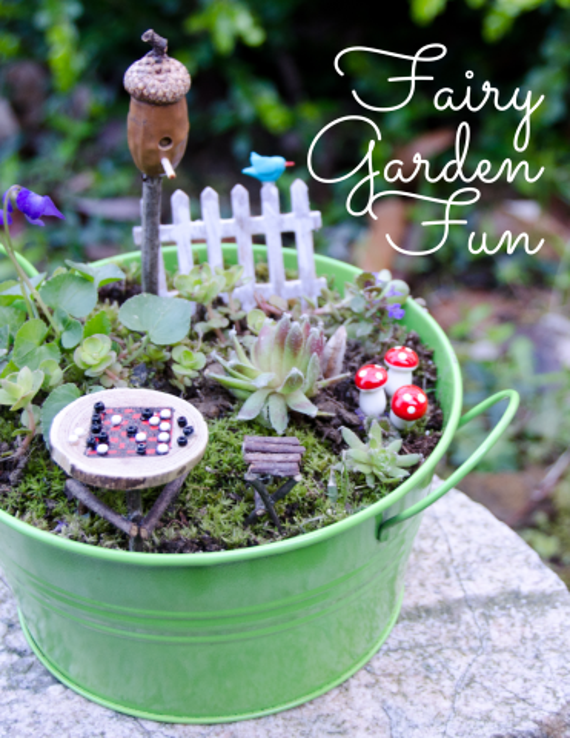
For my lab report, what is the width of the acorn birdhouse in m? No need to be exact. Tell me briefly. 0.02 m wide.
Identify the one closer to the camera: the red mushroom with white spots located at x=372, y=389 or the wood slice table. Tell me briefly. The nearer one is the wood slice table.
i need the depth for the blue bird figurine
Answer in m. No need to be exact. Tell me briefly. The blue bird figurine sits about 0.41 m away.
